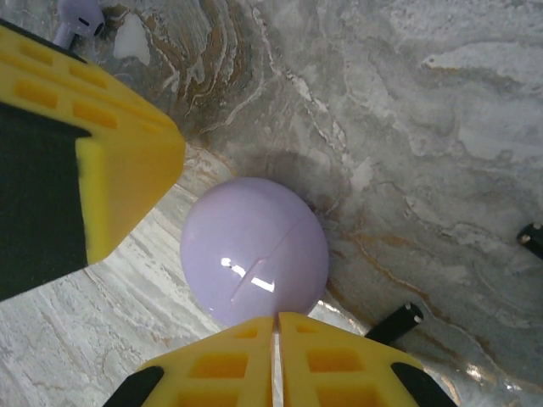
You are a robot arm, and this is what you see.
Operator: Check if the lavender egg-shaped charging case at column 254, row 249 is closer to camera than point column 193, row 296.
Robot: yes
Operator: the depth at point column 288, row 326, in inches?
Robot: 3.2
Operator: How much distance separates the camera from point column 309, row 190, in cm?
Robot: 10.4
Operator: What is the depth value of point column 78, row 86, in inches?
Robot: 3.5
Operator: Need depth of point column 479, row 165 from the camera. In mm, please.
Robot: 81
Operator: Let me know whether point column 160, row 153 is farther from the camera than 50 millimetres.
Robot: yes
